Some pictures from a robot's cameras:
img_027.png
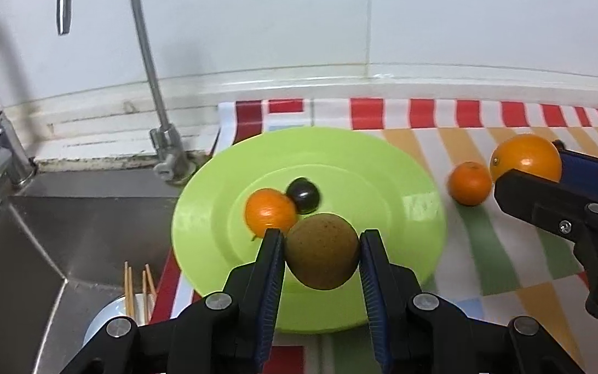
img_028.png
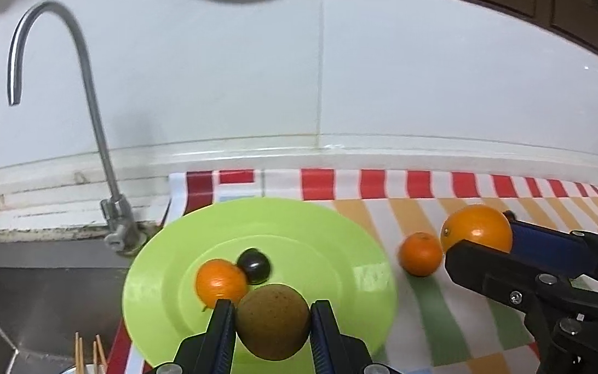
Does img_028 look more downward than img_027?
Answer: No
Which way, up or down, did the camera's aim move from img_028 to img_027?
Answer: Down
